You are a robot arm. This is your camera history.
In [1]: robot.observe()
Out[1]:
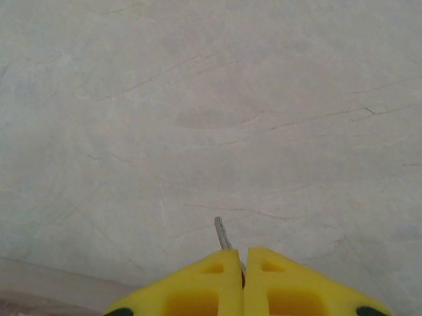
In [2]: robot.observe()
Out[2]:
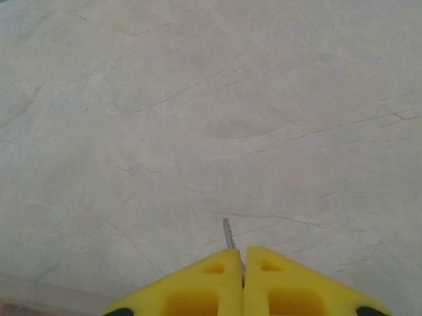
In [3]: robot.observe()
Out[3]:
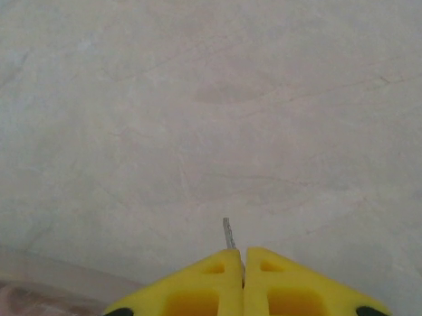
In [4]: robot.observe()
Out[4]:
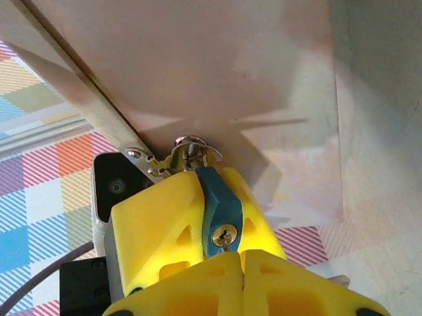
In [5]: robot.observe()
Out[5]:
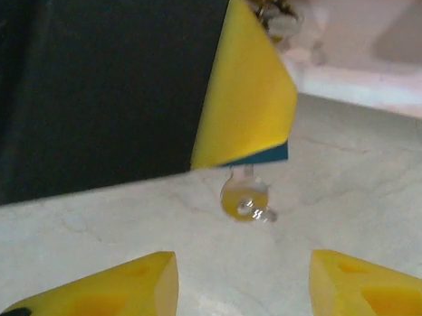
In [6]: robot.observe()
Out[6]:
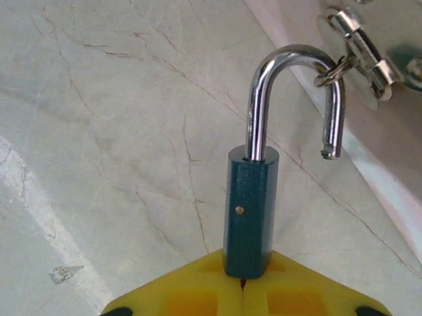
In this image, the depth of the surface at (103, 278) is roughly 13.0 cm.
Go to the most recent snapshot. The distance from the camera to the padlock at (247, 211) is 7.2 cm.
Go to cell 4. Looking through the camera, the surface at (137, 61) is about 9.8 cm away.
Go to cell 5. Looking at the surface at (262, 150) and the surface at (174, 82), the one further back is the surface at (262, 150).
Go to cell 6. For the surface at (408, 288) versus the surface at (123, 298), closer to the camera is the surface at (123, 298).
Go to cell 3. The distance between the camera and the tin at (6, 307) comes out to 21.0 cm.
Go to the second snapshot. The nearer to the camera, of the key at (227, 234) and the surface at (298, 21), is the key at (227, 234).
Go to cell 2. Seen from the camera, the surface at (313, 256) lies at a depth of 16.6 cm.
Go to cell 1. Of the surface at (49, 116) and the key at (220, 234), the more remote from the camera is the surface at (49, 116).
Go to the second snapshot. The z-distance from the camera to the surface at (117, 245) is 20.9 cm.
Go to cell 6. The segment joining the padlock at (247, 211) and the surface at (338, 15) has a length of 4.1 cm.
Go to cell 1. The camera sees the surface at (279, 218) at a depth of 17.3 cm.
